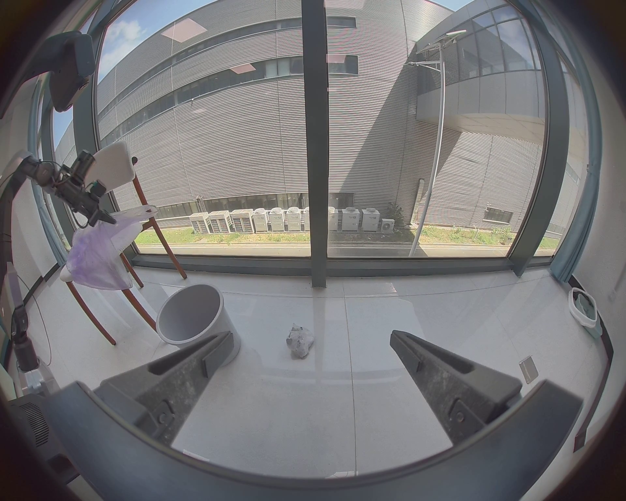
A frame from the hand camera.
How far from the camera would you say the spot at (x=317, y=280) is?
Somewhere near 0.771 meters.
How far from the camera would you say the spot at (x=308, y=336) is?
Somewhere near 0.558 meters.
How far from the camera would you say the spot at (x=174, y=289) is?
Somewhere near 0.782 meters.
